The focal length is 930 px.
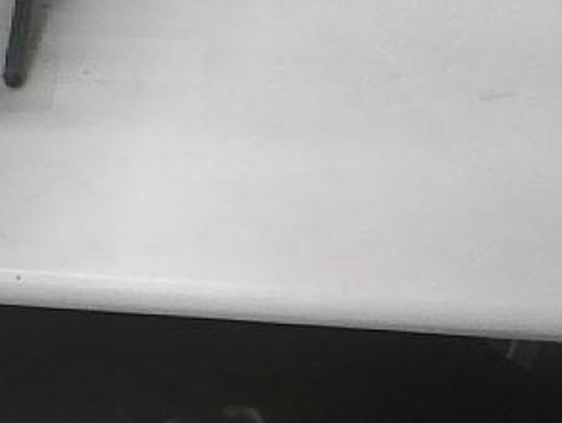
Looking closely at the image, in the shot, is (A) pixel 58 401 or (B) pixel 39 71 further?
(A) pixel 58 401

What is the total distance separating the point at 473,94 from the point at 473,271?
104 millimetres

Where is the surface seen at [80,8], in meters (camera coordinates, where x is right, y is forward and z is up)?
(-0.110, 0.508, 0.111)

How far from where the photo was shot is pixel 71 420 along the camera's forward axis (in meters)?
0.999

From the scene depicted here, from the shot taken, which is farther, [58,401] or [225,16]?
[58,401]

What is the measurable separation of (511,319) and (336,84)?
150 mm

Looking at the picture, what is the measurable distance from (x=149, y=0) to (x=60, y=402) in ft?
2.017

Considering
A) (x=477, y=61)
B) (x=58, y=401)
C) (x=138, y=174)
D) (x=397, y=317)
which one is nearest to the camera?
(x=397, y=317)

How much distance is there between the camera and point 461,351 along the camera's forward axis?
99.0 centimetres

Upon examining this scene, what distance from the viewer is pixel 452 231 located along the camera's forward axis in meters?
0.436

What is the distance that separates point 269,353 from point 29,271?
62.8cm

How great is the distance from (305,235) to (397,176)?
0.056 meters

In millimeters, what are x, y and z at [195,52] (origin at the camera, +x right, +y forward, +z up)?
(-46, 494, 84)

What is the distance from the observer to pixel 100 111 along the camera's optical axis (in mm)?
469

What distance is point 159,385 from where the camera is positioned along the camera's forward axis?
3.360ft

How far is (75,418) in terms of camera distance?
1.001m

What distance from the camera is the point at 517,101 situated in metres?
0.480

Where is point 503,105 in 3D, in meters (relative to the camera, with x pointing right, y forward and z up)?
(0.111, 0.479, 0.053)

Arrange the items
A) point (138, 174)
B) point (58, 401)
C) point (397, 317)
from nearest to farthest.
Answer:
1. point (397, 317)
2. point (138, 174)
3. point (58, 401)

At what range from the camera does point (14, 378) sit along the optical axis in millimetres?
1012

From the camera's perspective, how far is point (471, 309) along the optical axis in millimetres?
415

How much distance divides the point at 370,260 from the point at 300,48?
133mm
